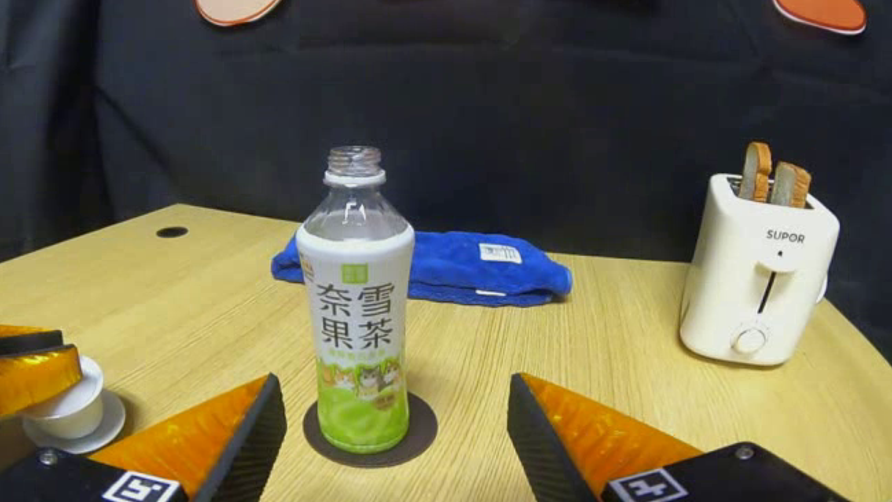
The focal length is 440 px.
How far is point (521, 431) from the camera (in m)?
0.117
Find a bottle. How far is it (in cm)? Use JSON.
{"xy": [360, 307], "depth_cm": 18.7}
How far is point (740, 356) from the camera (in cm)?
24.6
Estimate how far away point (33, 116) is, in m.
0.631
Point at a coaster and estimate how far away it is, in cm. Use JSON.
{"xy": [415, 438], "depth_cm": 23.2}
